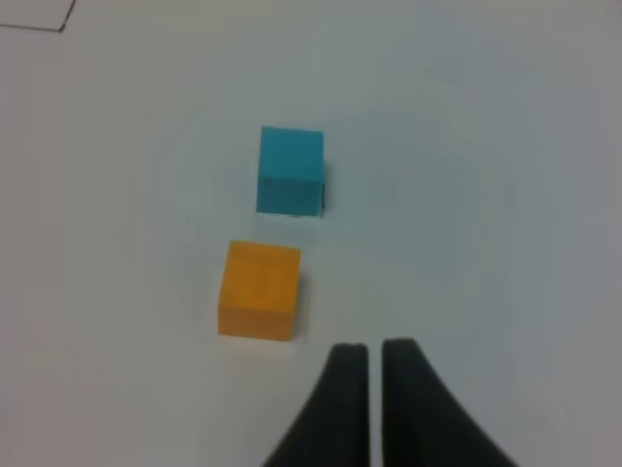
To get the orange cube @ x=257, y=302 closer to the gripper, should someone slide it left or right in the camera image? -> Right
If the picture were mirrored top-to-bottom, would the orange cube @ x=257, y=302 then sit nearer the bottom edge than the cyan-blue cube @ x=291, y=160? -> No
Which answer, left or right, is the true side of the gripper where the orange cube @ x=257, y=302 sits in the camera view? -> Left
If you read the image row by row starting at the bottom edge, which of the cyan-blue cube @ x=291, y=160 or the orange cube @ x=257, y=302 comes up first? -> The orange cube
